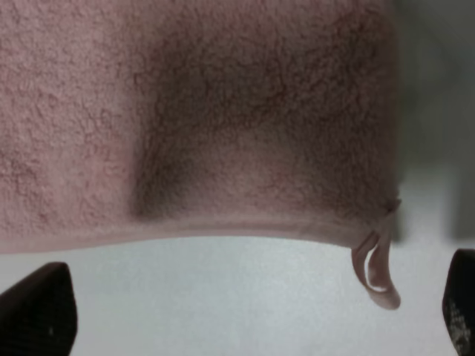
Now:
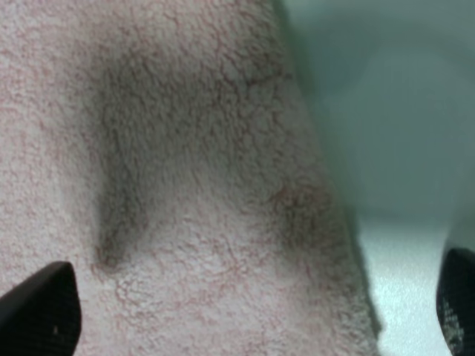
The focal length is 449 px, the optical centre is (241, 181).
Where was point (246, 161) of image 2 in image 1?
out of view
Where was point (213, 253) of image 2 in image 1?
[263, 76]
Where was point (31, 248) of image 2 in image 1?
[73, 54]
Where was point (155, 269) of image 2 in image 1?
[199, 88]
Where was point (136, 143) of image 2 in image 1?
out of view
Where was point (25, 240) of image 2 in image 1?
[68, 45]
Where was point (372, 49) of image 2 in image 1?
out of view
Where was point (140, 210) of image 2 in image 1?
[199, 22]
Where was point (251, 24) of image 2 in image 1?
out of view
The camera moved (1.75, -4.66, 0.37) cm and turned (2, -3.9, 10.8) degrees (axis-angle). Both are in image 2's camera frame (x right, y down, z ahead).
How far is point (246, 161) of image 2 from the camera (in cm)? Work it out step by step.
Same point in image 1: out of view, so can't triangulate
Depth by eye ≈ 11.5 cm
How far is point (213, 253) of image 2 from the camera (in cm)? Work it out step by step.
Same point in image 1: (263, 76)
Lens distortion: small
Without the rotation = (263, 76) rotated by (-2, 3.9, -10.8) degrees = (275, 87)
Parallax in y = 87 − 253 = -166 px
Pixels from centre = 87 − 181 = -94 px
Depth = (focal length × move down − pixels from centre × move ahead) ÷ parallax = (449 × (-4.66) − (-94) × 0.37) ÷ (-166) = (-2092.34 − (-34.78)) ÷ (-166) = -2057.56 ÷ (-166) = 12.4 cm
